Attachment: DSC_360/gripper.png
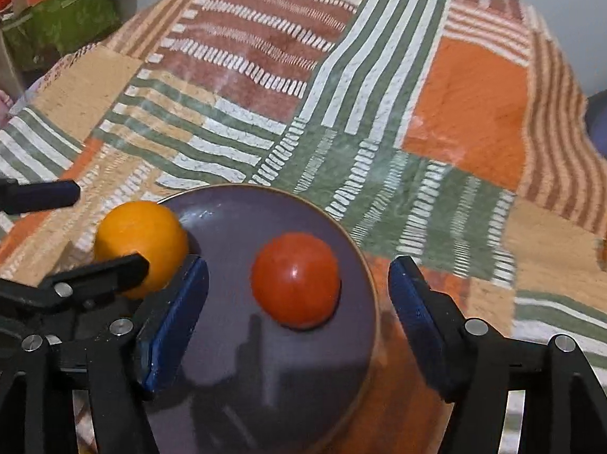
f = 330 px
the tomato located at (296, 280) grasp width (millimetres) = 45
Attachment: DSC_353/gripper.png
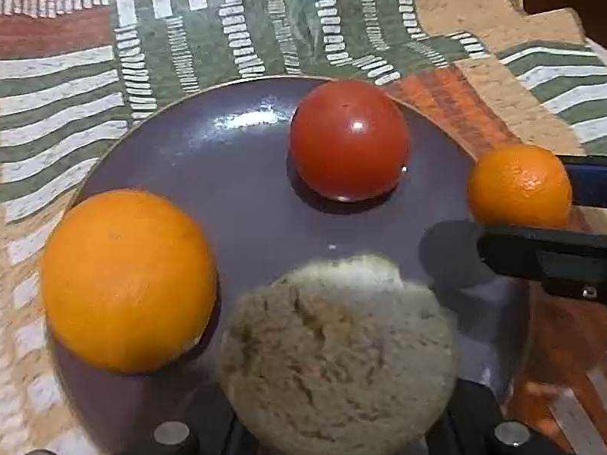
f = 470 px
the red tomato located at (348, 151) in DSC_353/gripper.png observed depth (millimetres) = 171
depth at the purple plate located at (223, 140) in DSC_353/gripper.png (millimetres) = 200
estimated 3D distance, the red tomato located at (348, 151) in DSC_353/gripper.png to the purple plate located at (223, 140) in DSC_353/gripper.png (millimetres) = 63
